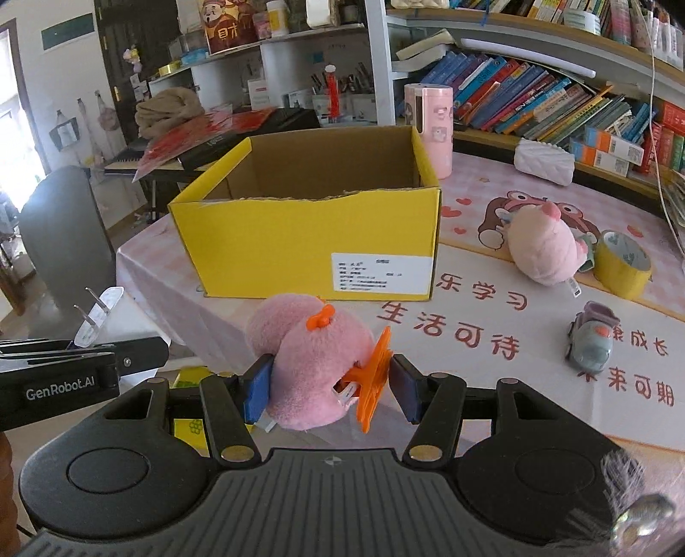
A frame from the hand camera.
The 3D distance between the spot at pixel (167, 36) and the spot at pixel (346, 335) comes to 1.927 metres.
The camera is separated from the spot at pixel (572, 241) by 0.250 metres.
Relative to the camera, the spot at pixel (167, 36) is deeper than the spot at pixel (346, 335) by 1.037 metres.
When the spot at pixel (505, 44) and the spot at pixel (576, 234) are compared by distance to the camera, the closer is the spot at pixel (576, 234).
The real-world distance between the spot at pixel (505, 44) and the spot at pixel (572, 241) is approximately 0.589 metres.
The range from the camera to the spot at pixel (199, 303) is 0.333 metres.
